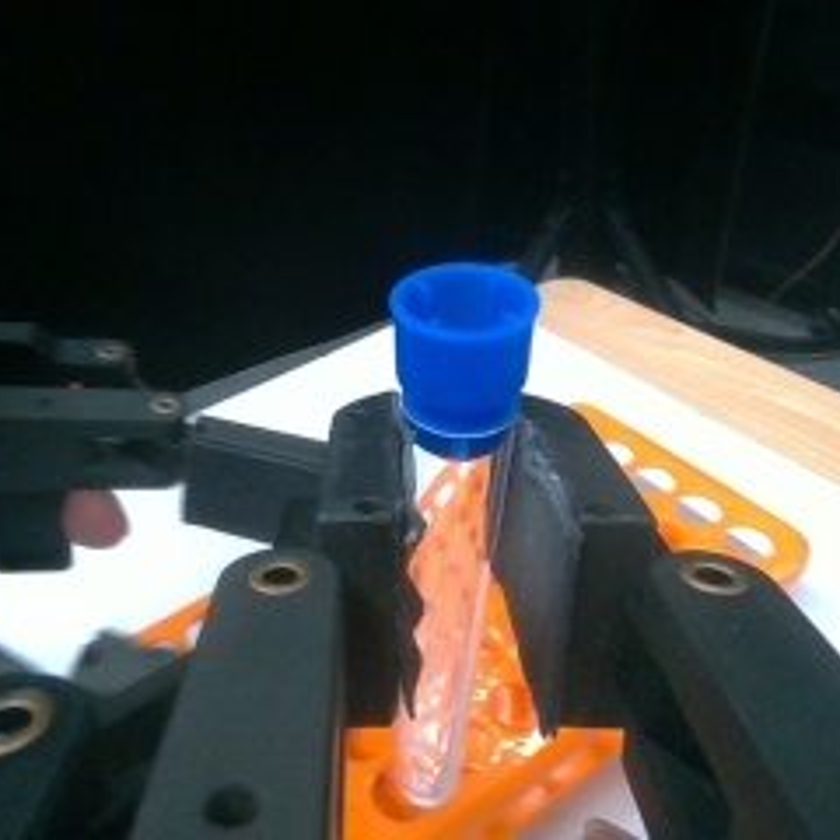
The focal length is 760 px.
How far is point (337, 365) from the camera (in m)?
0.498
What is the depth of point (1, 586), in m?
0.370
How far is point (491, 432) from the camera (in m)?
0.080
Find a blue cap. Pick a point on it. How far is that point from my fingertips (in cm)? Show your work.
Where the fingertips would meet: at (436, 462), depth: about 11.2 cm
Blue cap: at (463, 306), depth: about 7.7 cm
Forward = object depth - fingertip depth = 7.7 - 11.2 = -3.5 cm
Right of the fingertips: about 0.0 cm
Down from the fingertips: about -1.8 cm
Total distance = sqrt(forward^2 + right^2 + down^2) = sqrt((-3.5)^2 + 0.0^2 + (-1.8)^2) = 3.9 cm
